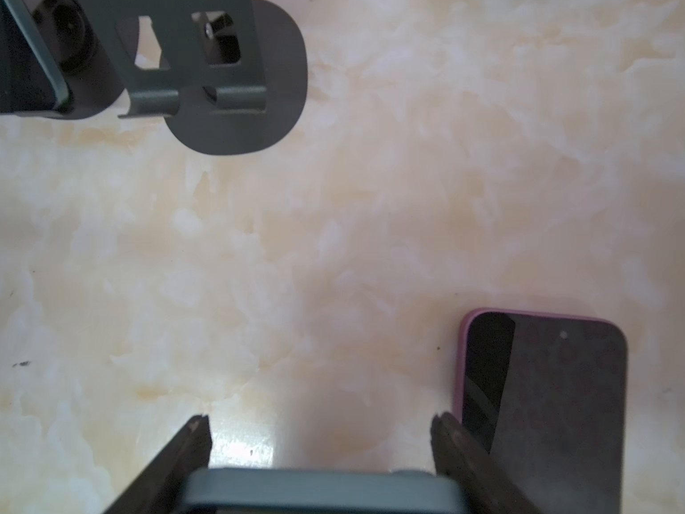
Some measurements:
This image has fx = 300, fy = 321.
From the viewpoint of this photo, the worktop at x=244, y=444 is 5.7 inches away.
The real-world distance between the worktop at x=244, y=444 and the surface at x=98, y=425 is approximately 3.1 inches.
Of the surface at x=27, y=79 and the surface at x=49, y=168, the one with the larger depth is the surface at x=49, y=168.
Measured point to point, the surface at x=416, y=135 and the surface at x=49, y=168 are 7.9 inches apart.
Between the surface at x=60, y=147 and the surface at x=27, y=79, the distance is 1.8 inches.
The range from the camera to the surface at x=98, y=425 is 5.7 inches.
